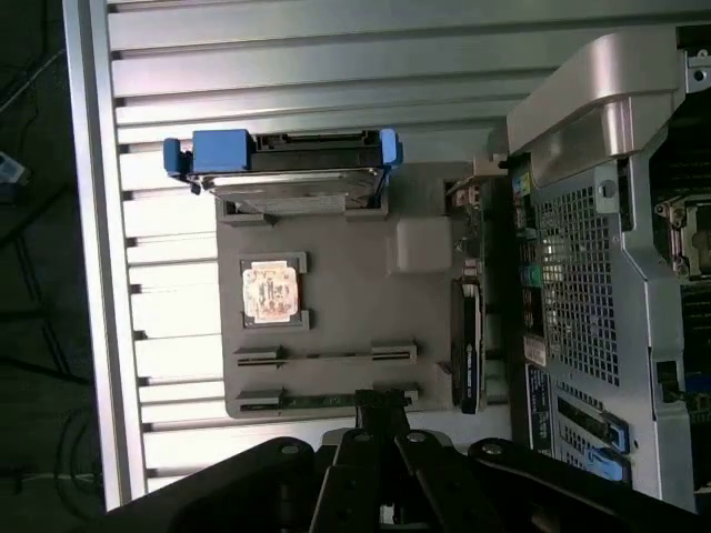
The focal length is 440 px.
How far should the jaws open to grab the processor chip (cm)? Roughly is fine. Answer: Approximately 4 centimeters.
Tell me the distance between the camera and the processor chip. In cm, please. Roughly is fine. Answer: Approximately 35 centimeters.
